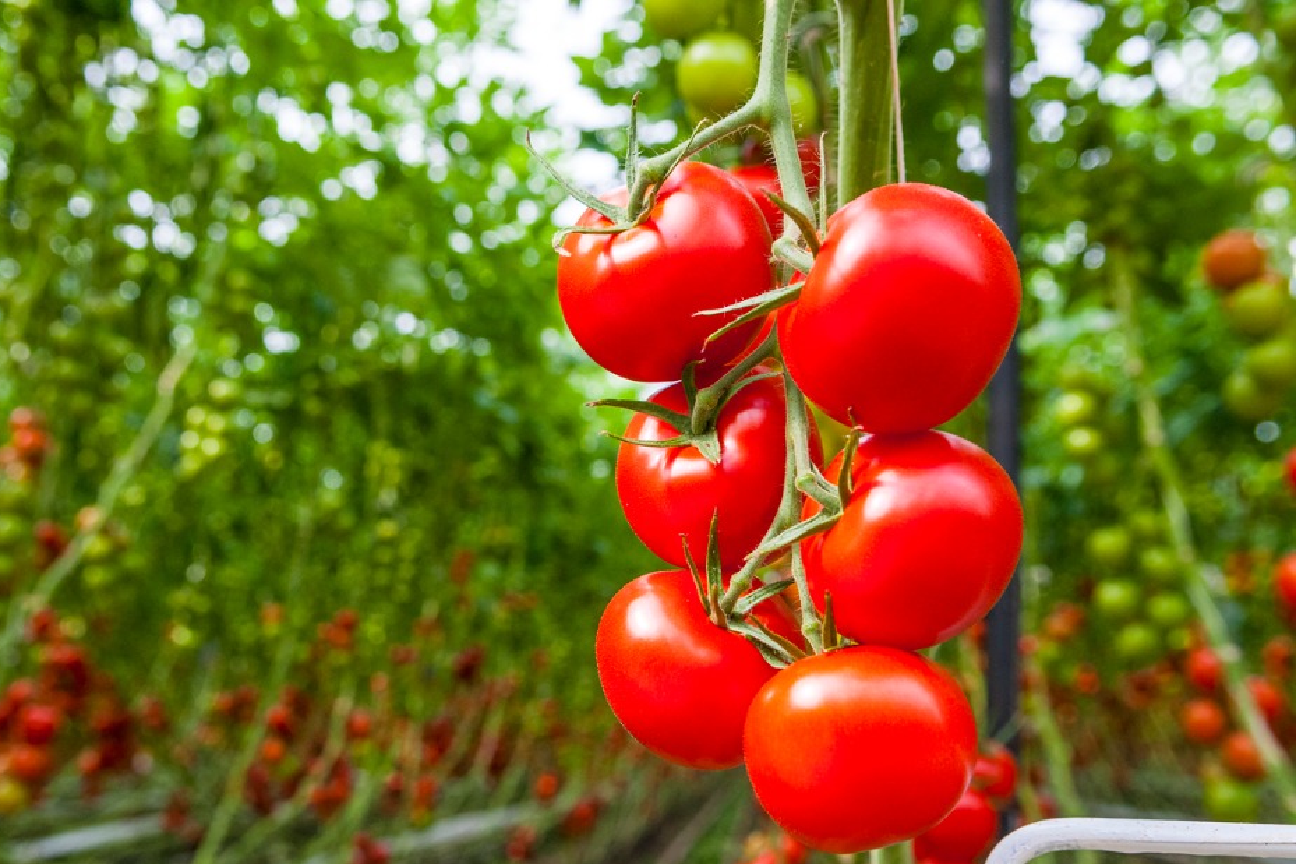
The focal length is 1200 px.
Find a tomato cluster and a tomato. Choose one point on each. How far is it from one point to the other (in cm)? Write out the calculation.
Tomato cluster: at (855, 515), depth: about 34.0 cm
Tomato: at (903, 310), depth: about 32.5 cm
Difference across the image: about 5.7 cm
Depth difference = 34.0 - 32.5 = 1.5 cm
Total distance = sqrt(difference across the image^2 + depth difference^2) = sqrt(5.7^2 + 1.5^2) = 5.9 cm
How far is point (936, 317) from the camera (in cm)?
32.8
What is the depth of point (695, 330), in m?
0.368
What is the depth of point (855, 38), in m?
0.355
